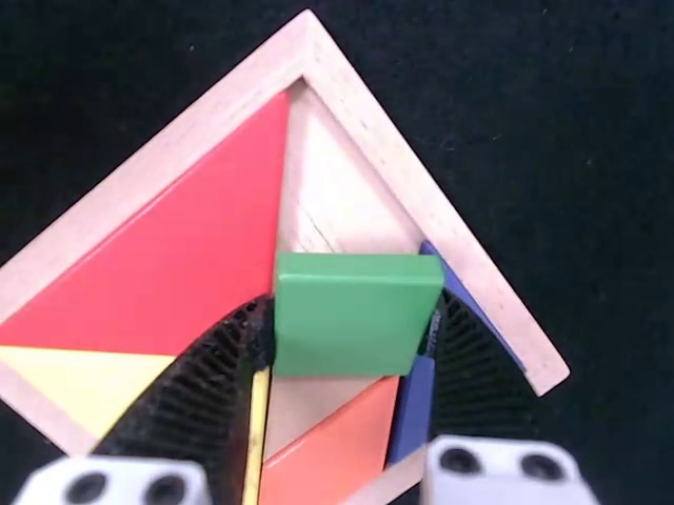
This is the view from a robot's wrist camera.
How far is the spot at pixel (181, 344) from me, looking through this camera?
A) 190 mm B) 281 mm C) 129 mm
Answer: C
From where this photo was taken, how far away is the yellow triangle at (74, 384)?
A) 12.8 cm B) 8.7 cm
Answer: A
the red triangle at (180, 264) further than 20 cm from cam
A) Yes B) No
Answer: B
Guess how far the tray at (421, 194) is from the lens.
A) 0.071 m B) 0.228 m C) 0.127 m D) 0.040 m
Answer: C
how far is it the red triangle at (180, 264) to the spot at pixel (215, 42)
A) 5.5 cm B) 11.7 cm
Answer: A
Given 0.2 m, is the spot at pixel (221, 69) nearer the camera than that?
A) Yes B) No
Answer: A
